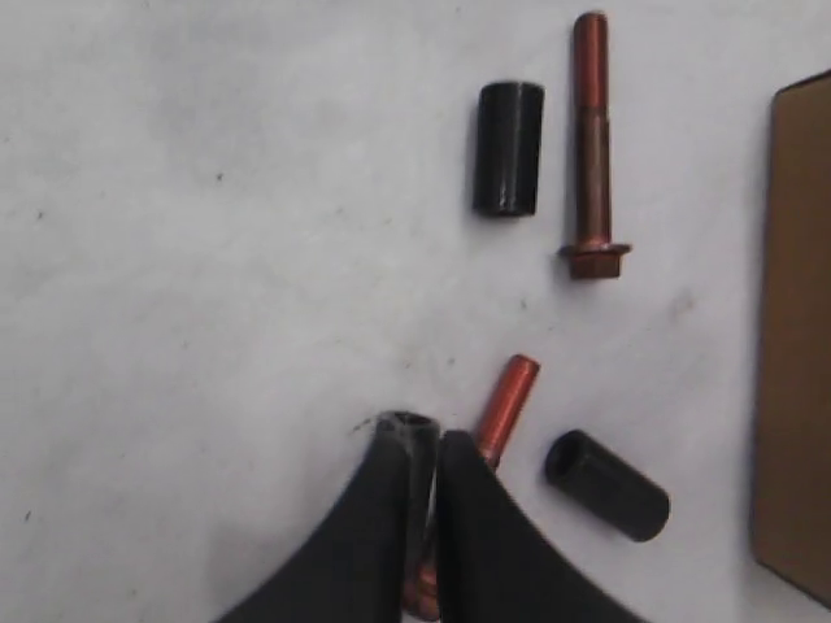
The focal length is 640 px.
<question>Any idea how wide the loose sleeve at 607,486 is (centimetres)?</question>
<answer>1.9</answer>
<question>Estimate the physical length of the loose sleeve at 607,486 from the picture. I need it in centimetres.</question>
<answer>4.0</answer>
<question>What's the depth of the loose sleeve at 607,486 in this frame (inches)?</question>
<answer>7.6</answer>
